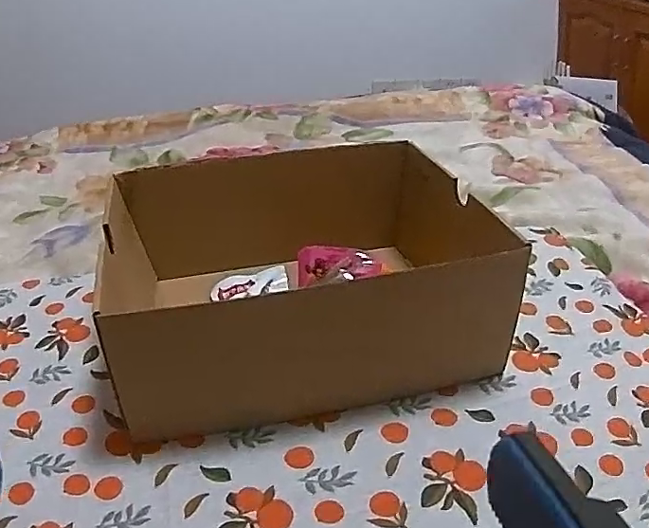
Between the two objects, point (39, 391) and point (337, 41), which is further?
point (337, 41)

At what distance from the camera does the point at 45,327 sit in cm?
52.8

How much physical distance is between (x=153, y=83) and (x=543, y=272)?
1575 millimetres

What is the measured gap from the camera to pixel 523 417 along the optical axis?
1.427ft

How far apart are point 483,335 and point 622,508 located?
6.87 inches

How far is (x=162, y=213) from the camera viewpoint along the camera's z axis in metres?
0.566

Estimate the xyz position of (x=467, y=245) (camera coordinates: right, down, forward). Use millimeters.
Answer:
(127, -16, 505)

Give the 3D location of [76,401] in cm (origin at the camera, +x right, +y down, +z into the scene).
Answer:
(-20.4, 11.5, 44.4)

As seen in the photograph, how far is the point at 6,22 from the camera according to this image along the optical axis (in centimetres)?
157.8

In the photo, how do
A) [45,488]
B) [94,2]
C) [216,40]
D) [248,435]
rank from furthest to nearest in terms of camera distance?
[216,40] > [94,2] > [248,435] > [45,488]

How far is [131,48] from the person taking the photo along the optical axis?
1742mm

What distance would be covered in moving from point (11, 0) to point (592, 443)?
193.6cm

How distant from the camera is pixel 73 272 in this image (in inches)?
25.90

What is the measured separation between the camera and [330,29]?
1.869m

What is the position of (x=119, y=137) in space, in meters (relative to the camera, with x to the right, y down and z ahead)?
(-0.392, -0.247, 1.062)

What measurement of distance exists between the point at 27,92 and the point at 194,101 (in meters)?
0.581

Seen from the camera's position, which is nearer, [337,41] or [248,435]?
[248,435]

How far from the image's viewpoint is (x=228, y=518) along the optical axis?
0.356m

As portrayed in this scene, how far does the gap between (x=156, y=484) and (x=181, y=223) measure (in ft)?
0.928

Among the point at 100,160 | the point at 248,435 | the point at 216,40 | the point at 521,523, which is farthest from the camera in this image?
the point at 216,40

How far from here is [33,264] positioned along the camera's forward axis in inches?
26.68

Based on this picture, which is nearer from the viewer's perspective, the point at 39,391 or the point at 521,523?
the point at 521,523

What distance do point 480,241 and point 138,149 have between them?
2.473 ft
